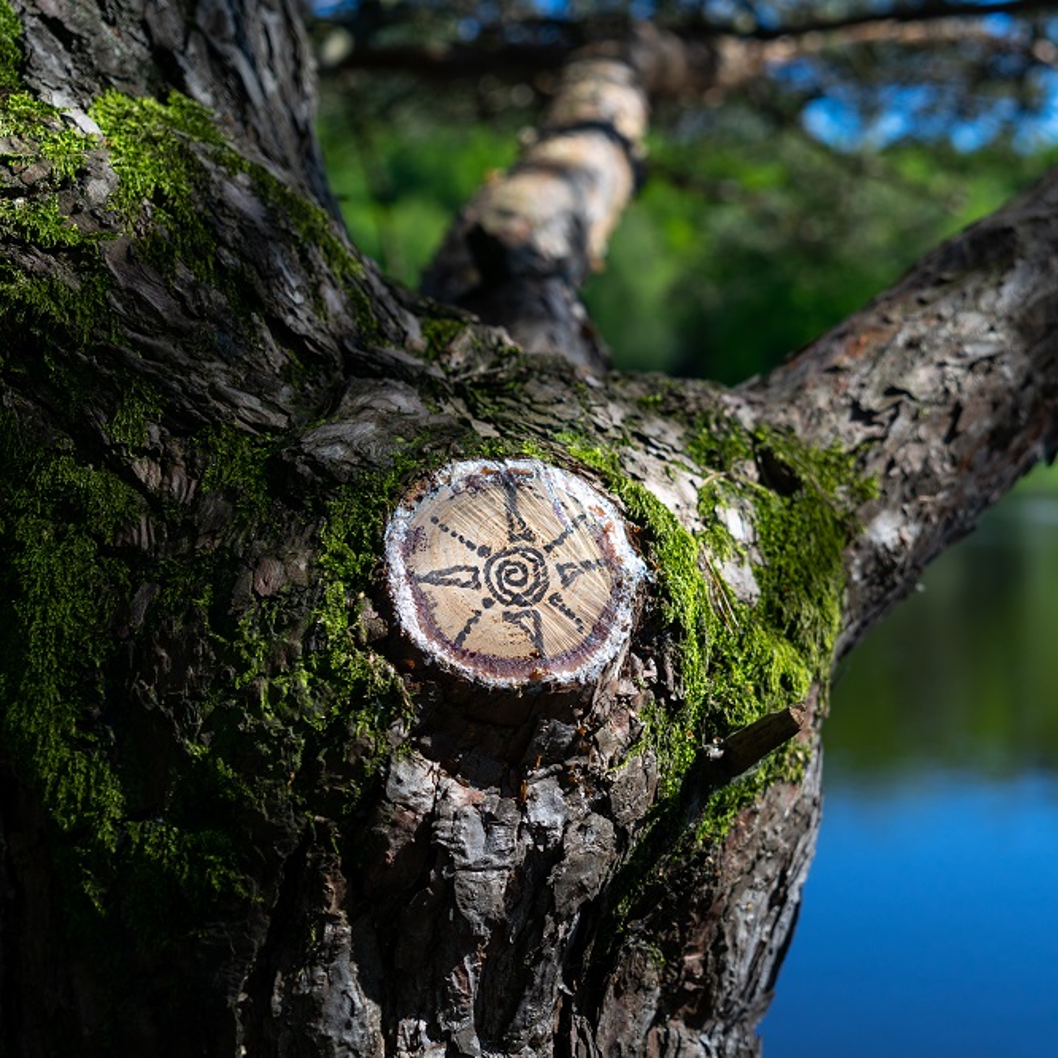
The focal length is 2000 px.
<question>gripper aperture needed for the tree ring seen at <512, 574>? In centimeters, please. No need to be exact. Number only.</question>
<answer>10</answer>
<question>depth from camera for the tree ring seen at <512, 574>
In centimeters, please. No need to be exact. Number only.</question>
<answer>73</answer>
